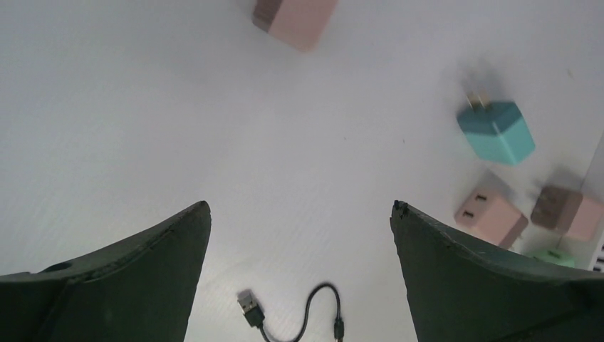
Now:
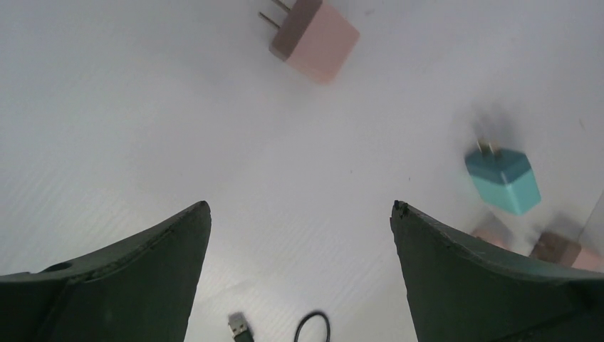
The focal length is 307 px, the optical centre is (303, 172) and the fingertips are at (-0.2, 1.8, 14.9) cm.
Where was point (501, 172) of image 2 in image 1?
[492, 122]
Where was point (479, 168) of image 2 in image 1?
[471, 123]
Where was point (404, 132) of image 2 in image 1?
[393, 95]
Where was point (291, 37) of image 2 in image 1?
[271, 3]
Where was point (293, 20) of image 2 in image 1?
out of view
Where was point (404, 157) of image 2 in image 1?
[395, 121]
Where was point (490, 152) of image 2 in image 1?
[481, 107]
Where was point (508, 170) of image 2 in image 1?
[499, 119]
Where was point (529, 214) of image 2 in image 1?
[526, 165]
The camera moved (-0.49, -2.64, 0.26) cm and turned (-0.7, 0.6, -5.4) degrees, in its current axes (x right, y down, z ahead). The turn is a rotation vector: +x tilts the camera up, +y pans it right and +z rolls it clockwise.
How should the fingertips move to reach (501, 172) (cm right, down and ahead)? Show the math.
In image 1: (492, 122)
Lens distortion: small
Corrected for the turn = (492, 122) rotated by (0.7, -0.6, 5.4) degrees = (492, 136)
Shift in y = 136 - 172 = -36 px
Pixels from centre = 136 - 172 = -36 px
Depth = (focal length × move down - pixels from centre × move ahead) / shift = (307 × (-2.64) - (-36) × 0.26) / (-36) = (-810.48 - (-9.36)) / (-36) = -801.12 / (-36) = 22.3 cm
Right of the camera ≈ 14.6 cm
Down from the camera ≈ 0.0 cm
Offset = (right, down, depth) - fingertips = (14.6, 0.0, 22.3) - (-0.2, 1.8, 14.9) = (14.8, -1.8, 7.4) cm
If I closed now, would that point be between the fingertips? no
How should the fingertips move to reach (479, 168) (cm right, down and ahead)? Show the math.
In image 1: (471, 123)
Lens distortion: small
Corrected for the turn = (471, 123) rotated by (0.7, -0.6, 5.4) degrees = (471, 135)
Shift in y = 135 - 168 = -33 px
Pixels from centre = 135 - 172 = -37 px
Depth = (focal length × move down - pixels from centre × move ahead) / shift = (307 × (-2.64) - (-37) × 0.26) / (-33) = (-810.48 - (-9.62)) / (-33) = -800.86 / (-33) = 24.3 cm
Right of the camera = (x - centre x) × depth / focal length = (479 - 303) × 24.3 / 307 = 13.9 cm
Down from the camera = (y - centre y) × depth / focal length = (168 - 172) × 24.3 / 307 = -0.3 cm
Offset = (right, down, depth) - fingertips = (13.9, -0.3, 24.3) - (-0.2, 1.8, 14.9) = (14.1, -2.1, 9.4) cm
If I closed now, would that point be between the fingertips? no
